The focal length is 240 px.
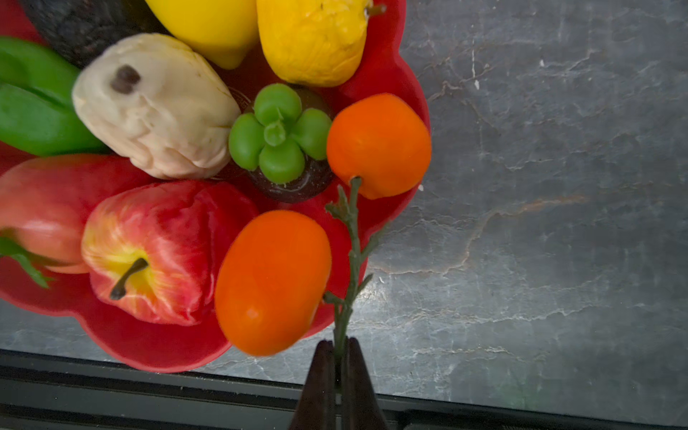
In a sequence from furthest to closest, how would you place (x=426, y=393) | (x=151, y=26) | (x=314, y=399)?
(x=426, y=393) → (x=151, y=26) → (x=314, y=399)

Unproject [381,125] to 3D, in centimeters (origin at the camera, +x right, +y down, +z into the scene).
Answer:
(1.7, -3.2, 9.3)

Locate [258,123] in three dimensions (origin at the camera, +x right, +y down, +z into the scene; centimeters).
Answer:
(-3.6, -4.0, 11.2)

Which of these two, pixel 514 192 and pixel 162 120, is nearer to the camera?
pixel 162 120

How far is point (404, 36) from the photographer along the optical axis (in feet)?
0.55

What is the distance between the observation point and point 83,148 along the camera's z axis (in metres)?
0.13

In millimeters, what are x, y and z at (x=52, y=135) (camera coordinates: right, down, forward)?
(-143, -37, 120)

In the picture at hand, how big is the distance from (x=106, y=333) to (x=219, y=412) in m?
0.11

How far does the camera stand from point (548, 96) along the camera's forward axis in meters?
0.17

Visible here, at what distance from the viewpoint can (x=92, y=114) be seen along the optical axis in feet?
0.31

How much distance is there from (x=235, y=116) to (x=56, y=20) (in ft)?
0.27

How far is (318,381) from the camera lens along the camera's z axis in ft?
0.23

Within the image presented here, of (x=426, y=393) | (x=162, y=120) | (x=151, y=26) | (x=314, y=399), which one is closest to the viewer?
(x=314, y=399)

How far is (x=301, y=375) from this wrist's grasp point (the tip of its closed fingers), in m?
0.12

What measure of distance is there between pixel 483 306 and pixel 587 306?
0.09 meters

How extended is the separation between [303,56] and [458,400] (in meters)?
0.26

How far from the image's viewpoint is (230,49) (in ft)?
0.42

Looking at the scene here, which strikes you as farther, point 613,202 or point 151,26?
point 613,202

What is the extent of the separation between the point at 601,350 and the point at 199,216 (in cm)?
31.2

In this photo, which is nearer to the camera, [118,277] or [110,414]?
[118,277]

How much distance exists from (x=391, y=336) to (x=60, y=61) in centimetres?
25.2

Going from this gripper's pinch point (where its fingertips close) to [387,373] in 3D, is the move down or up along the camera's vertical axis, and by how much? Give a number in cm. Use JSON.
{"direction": "down", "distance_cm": 6.9}

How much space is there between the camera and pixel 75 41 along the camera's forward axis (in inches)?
4.50

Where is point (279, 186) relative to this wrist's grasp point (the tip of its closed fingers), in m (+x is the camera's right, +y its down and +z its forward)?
(-0.031, -0.064, 0.032)

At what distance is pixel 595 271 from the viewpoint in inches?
7.51

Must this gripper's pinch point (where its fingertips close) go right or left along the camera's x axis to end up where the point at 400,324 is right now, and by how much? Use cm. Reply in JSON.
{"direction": "right", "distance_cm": 5.0}

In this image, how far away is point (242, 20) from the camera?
0.384 ft
